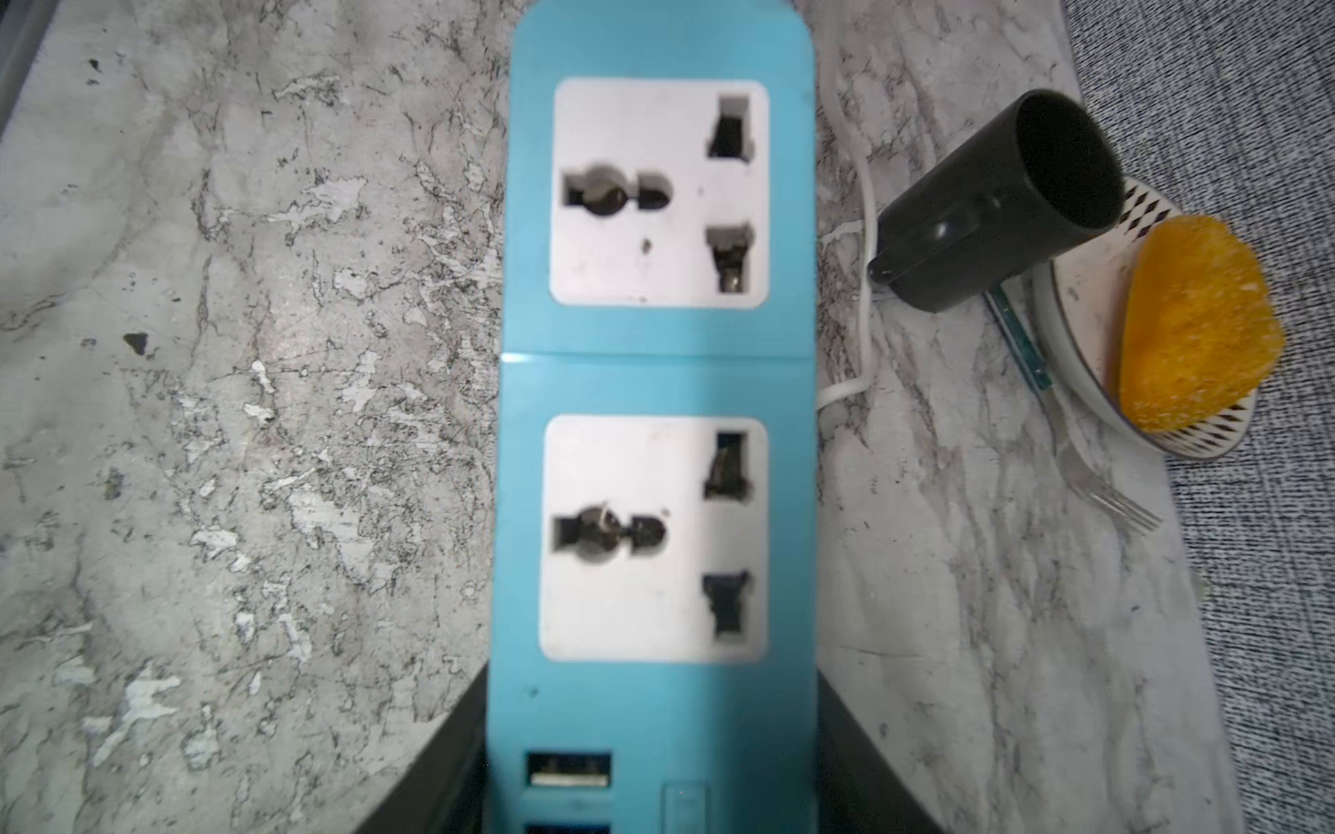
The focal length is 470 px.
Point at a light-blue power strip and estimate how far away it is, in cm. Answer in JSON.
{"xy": [651, 722], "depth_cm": 6.6}
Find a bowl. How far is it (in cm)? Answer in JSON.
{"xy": [1082, 290], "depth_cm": 37.5}
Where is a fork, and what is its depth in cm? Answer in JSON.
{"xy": [1082, 479], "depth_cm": 34.3}
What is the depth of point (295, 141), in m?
0.232
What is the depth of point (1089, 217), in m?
0.258
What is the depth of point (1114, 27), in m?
0.456
